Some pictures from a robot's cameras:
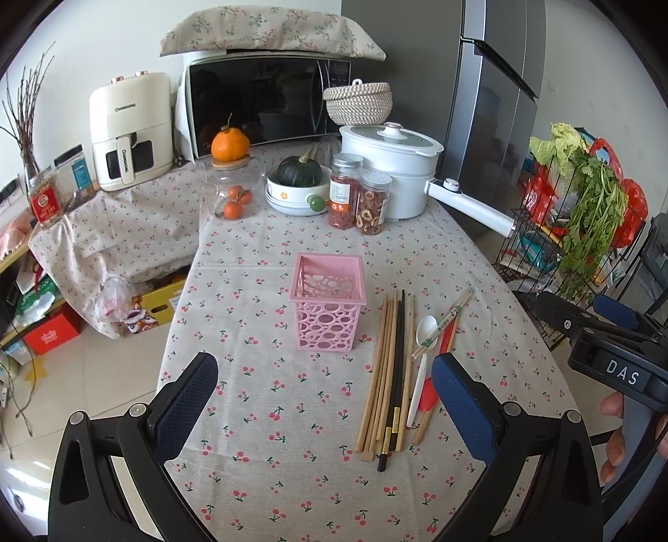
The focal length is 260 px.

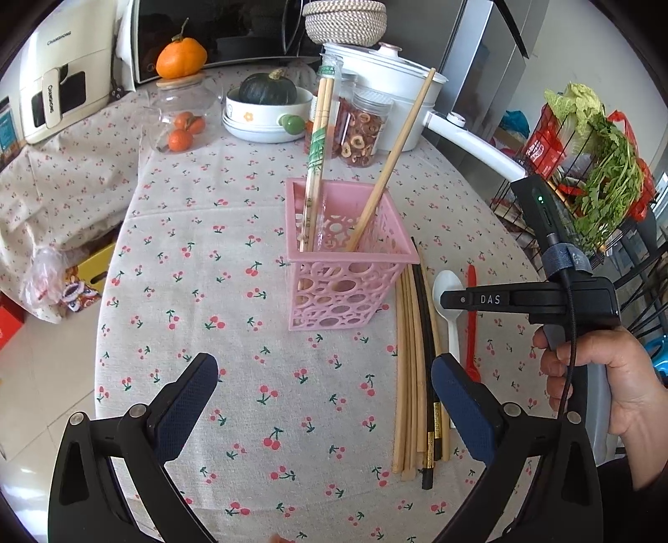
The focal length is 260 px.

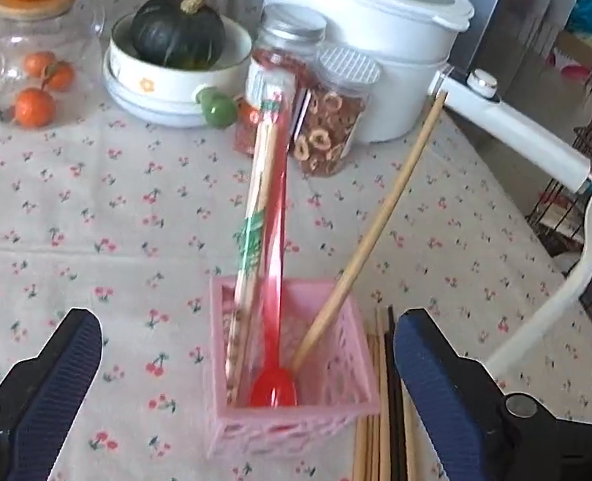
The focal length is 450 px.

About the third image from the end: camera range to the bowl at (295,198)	49.8 centimetres
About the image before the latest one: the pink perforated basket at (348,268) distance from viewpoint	14.6 centimetres
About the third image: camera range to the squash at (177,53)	39.3 centimetres
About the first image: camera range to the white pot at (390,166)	45.1 centimetres
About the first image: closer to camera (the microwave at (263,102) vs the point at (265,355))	The point at (265,355)
